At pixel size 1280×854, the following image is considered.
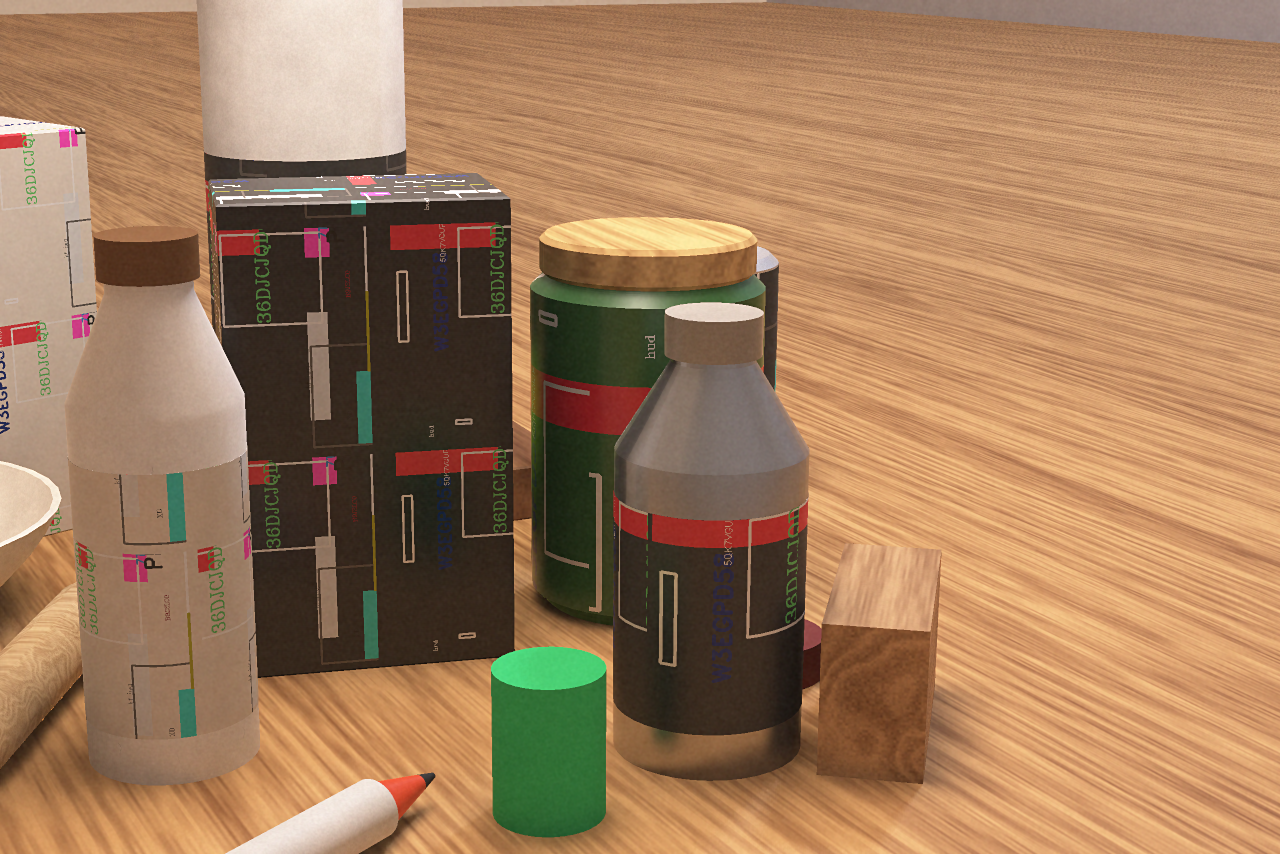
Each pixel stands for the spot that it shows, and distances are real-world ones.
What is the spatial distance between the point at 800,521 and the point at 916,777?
0.086 meters

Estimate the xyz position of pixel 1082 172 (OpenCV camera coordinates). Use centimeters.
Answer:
(46.1, -26.5, 202.8)

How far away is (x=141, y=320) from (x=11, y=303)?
9.96 inches

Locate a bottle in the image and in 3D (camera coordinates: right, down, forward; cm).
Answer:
[161,523], at (-14.0, 2.8, 56.9)

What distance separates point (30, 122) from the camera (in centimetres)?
82.0

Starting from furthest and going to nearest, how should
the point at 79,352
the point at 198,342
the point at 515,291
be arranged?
1. the point at 515,291
2. the point at 79,352
3. the point at 198,342

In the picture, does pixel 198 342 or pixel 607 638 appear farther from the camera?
pixel 607 638

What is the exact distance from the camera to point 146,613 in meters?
0.576

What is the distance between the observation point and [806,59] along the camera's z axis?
359.0 cm

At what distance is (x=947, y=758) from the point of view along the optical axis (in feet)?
2.012

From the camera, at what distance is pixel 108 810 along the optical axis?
57.3 centimetres

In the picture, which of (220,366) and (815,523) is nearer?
(220,366)

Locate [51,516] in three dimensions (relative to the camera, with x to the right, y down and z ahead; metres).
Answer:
(-0.215, 0.033, 0.711)

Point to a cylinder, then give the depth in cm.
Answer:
(548, 741), 55.1 cm

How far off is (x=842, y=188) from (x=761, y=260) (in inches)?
41.71

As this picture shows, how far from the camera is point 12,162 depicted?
78.0 cm

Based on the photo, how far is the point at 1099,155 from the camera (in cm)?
217.4

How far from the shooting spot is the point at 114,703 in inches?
23.06

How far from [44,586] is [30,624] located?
11.1cm
